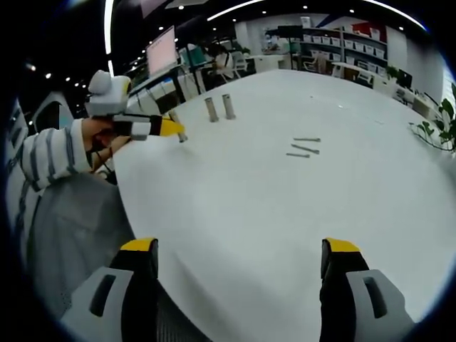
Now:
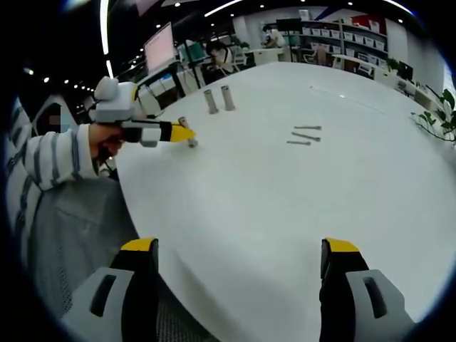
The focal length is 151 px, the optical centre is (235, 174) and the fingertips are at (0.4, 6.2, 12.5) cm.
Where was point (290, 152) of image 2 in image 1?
[290, 163]
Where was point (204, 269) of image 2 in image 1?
[203, 274]
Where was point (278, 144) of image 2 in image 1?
[277, 155]
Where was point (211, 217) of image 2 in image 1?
[209, 224]
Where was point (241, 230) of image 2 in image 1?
[240, 237]
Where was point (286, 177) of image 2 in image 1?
[285, 189]
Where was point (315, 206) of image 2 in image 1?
[314, 216]
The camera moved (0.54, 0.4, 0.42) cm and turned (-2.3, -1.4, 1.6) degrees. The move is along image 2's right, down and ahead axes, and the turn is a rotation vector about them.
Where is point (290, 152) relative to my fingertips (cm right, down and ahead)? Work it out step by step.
Match in image 1: (290, 163)
Lens distortion: small
With the camera's turn undone = (290, 163) rotated by (2.3, 1.4, -1.6) degrees = (294, 155)
Parallax in x = 294 - 290 = 4 px, too small to triangulate
Depth by eye ≈ 21.7 cm
Right of the camera ≈ 8.4 cm
Down from the camera ≈ -3.4 cm
From the fingertips = (right, down, depth) - fingertips = (8.4, -3.4, 21.7) - (0.4, 6.2, 12.5) = (8.0, -9.6, 9.2) cm
Between the fingers? no
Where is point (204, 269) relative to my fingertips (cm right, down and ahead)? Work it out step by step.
Match in image 1: (203, 274)
Lens distortion: too large to triangulate
Depth by eye ≈ 13.2 cm
Right of the camera ≈ -3.2 cm
Down from the camera ≈ 9.9 cm
From the fingertips = (right, down, depth) - fingertips = (-3.2, 9.9, 13.2) - (0.4, 6.2, 12.5) = (-3.6, 3.7, 0.7) cm
Between the fingers? no
